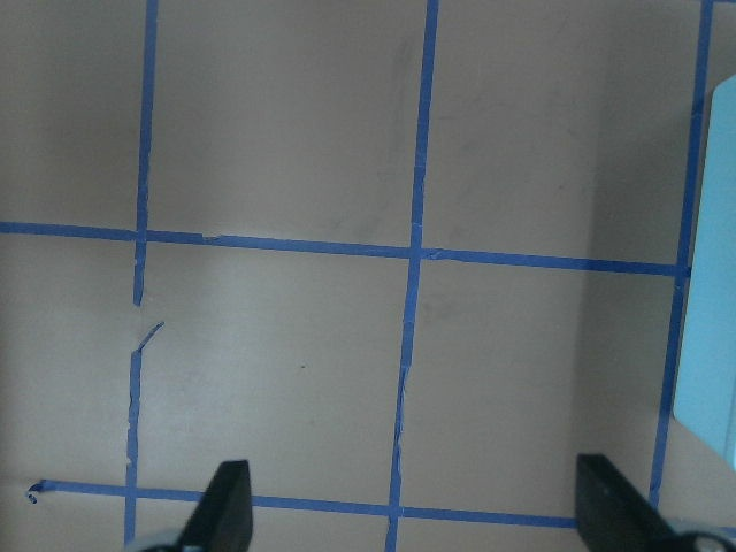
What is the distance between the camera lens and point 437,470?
0.492m

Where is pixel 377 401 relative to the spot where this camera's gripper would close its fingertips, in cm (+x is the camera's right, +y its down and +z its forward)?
(-0.5, 5.7, 32.8)

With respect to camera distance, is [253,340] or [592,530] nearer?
[592,530]

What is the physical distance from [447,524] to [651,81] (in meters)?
0.437

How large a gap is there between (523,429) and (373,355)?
0.153 metres

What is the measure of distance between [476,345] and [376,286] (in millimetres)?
105

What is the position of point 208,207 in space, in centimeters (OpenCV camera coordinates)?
(-14.4, -6.1, 47.6)

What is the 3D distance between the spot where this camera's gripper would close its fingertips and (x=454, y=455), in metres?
0.354

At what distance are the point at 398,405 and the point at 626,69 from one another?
356 mm

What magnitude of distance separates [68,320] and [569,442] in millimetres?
470

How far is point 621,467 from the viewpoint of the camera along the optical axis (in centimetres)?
49.0

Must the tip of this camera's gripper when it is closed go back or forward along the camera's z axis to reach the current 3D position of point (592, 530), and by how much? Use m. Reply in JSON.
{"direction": "back", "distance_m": 0.026}

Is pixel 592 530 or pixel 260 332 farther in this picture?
pixel 260 332

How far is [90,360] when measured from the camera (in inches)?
19.24

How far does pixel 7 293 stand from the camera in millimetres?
485

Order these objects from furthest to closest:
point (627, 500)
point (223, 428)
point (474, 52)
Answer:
point (223, 428)
point (474, 52)
point (627, 500)

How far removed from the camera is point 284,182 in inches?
18.63

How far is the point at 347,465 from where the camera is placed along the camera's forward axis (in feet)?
1.617

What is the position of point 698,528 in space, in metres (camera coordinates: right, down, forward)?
(0.305, 0.234, 0.492)

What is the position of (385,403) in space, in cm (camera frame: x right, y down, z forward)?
(1.4, 11.6, 48.8)

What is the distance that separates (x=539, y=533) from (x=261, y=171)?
417 mm

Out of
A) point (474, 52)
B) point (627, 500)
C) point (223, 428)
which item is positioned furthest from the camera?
point (223, 428)

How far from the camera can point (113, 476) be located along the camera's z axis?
0.497 meters

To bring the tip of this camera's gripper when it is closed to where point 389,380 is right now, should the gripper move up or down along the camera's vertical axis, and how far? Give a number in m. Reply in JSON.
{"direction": "down", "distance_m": 0.037}

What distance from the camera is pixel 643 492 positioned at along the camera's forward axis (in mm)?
491

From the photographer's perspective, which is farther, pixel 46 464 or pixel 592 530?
pixel 46 464

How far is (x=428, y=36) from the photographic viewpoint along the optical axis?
0.461 m
